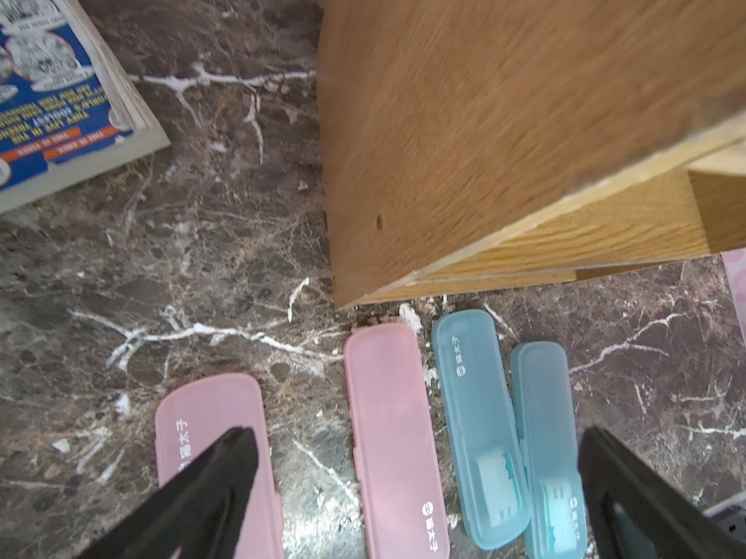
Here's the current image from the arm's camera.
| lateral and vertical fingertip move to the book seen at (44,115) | 11.2 inches left, then 2.2 inches up. |
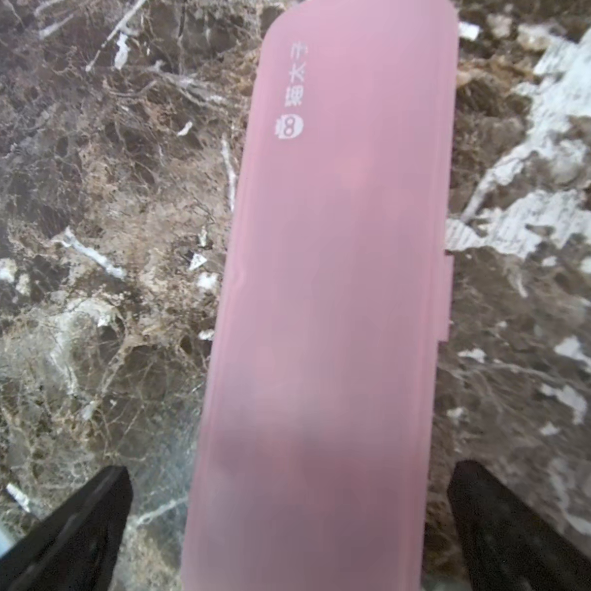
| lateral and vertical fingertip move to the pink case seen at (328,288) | 0.6 inches right, then 1.5 inches up. |
